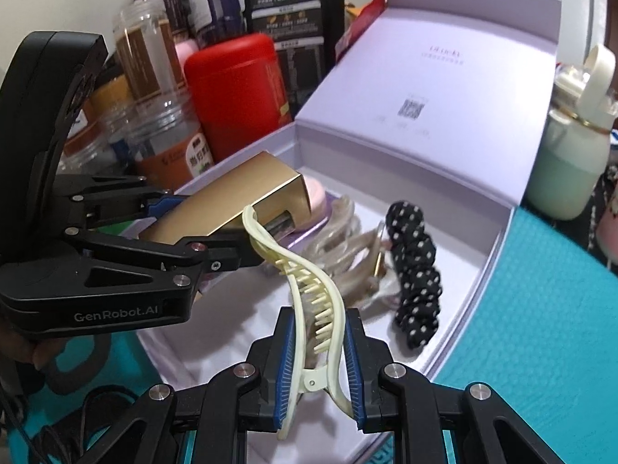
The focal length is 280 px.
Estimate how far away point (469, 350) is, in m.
0.16
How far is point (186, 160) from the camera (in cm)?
24.9
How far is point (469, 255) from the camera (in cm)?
20.3
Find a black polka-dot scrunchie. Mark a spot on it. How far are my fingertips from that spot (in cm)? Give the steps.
Where the fingertips would meet: at (321, 318), depth ≈ 12.9 cm
Black polka-dot scrunchie: at (412, 247), depth ≈ 17.2 cm
Ahead = object depth - fingertip depth = 17.2 - 12.9 = 4.3 cm
Right of the fingertips ≈ 5.8 cm
Down from the fingertips ≈ -3.2 cm
Distance = sqrt(ahead^2 + right^2 + down^2) = sqrt(4.3^2 + 5.8^2 + (-3.2)^2) = 7.9 cm
